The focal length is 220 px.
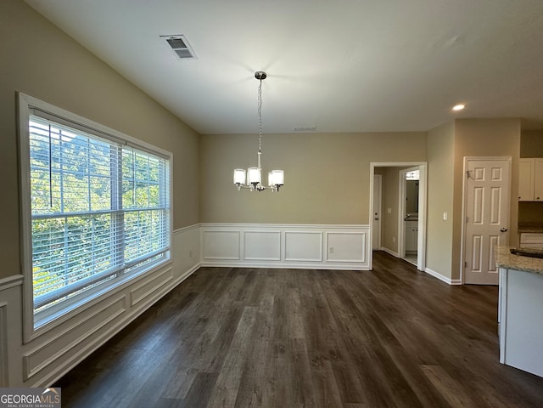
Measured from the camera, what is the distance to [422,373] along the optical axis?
5.94ft

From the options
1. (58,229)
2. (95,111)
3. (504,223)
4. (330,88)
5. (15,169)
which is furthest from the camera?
(504,223)

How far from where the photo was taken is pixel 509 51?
1.95m

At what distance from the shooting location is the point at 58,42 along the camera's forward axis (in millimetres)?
1743

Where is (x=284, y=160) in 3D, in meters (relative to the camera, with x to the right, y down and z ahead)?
(0.27, -0.91, 4.55)

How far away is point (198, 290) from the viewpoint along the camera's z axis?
11.3ft

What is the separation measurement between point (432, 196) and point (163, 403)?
16.2ft

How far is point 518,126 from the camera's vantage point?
3.56m

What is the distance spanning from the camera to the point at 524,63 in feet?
6.93

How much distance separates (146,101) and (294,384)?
3.45m

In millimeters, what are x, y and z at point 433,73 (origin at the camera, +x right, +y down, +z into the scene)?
(1689, -1361, 2293)

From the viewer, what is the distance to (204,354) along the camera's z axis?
2.02 meters

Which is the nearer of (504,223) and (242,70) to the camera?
(242,70)

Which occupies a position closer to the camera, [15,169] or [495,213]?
[15,169]

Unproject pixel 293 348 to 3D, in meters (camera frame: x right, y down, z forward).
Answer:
(0.22, 1.38, 2.11)

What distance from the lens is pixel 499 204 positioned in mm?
3596

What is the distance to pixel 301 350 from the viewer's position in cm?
207

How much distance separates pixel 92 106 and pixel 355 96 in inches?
115

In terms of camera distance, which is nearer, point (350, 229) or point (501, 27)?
point (501, 27)

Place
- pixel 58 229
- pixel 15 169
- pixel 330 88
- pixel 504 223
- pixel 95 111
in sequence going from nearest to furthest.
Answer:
pixel 15 169 < pixel 58 229 < pixel 95 111 < pixel 330 88 < pixel 504 223

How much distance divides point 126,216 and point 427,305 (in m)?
4.04

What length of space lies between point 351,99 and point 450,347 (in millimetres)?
2982

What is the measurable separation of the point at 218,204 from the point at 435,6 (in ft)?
13.5
